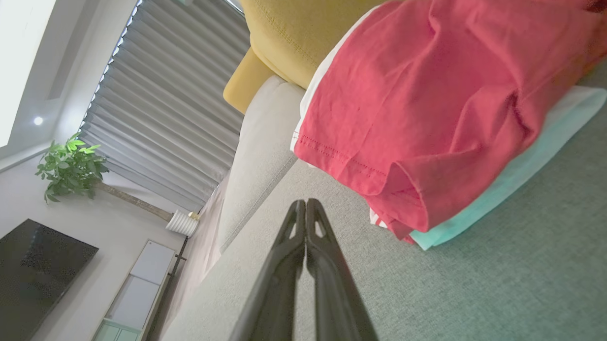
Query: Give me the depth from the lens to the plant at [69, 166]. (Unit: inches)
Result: about 110.2 in
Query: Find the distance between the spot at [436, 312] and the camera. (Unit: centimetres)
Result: about 13.3 cm
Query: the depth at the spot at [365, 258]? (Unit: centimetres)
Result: about 18.8 cm
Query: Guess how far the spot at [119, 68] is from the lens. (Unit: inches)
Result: about 127.6 in
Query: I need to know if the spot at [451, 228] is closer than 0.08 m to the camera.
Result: no
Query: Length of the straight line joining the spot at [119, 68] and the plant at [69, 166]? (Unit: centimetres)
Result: about 142.1 cm
